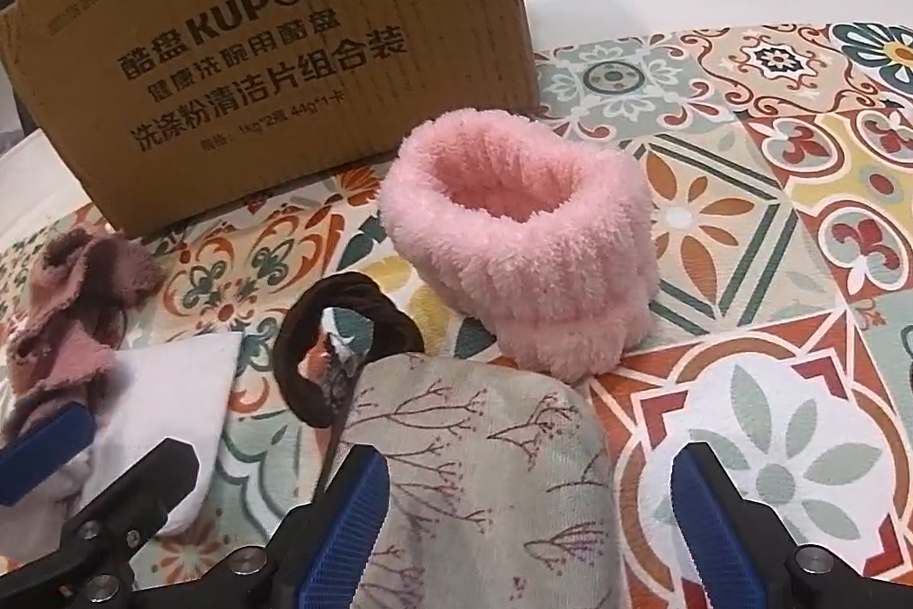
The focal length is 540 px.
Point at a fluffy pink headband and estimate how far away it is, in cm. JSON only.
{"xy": [527, 230], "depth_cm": 12.4}
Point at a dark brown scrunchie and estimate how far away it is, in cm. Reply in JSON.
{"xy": [347, 289], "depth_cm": 15.5}
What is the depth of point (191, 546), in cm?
14.2
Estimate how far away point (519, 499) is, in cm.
11.8
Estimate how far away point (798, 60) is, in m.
0.238
